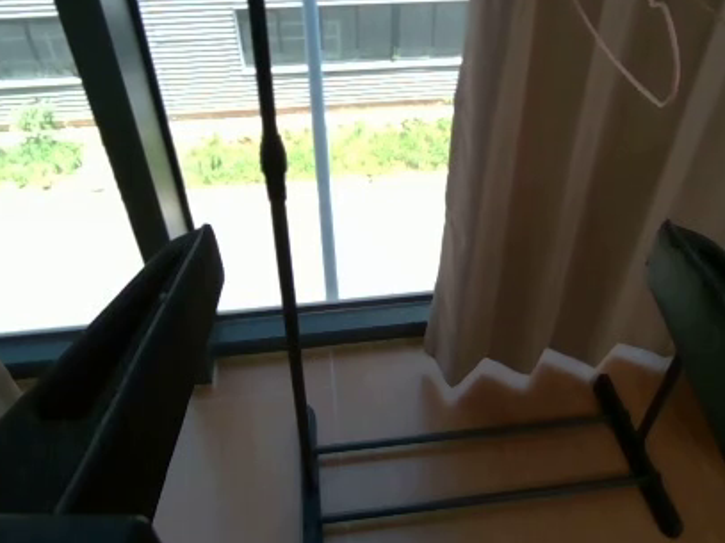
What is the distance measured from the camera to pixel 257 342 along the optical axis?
5.016ft

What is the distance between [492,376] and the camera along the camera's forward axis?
1.465 meters

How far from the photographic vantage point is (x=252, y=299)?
1.586 meters

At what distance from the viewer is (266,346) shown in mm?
1537

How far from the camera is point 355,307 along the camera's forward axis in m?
1.594

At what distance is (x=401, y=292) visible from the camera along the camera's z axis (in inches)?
63.37

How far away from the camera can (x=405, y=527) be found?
1.205 m
